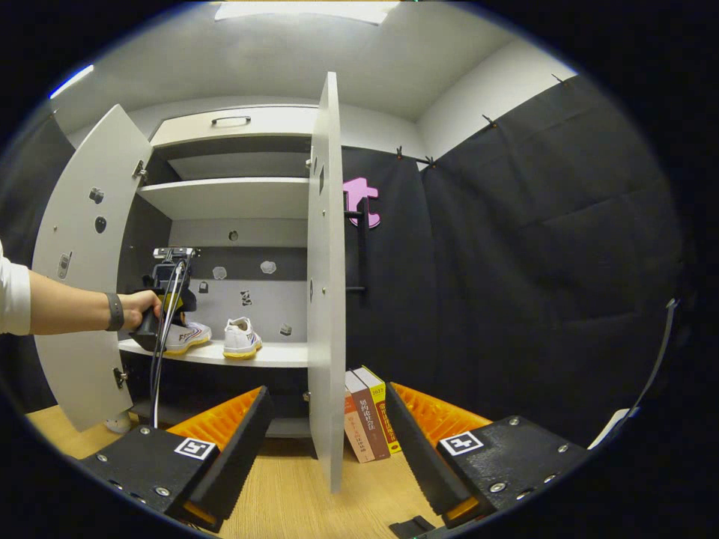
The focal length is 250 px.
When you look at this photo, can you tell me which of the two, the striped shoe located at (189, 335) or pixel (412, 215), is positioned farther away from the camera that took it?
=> Pixel (412, 215).
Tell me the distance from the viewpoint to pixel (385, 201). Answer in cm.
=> Approx. 108.4 centimeters.
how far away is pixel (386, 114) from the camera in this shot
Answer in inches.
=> Approx. 73.3 inches.
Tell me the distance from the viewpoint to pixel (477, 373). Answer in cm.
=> Approx. 78.4 centimeters.
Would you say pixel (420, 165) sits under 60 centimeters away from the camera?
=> No.
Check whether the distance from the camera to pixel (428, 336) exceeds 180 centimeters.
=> No.
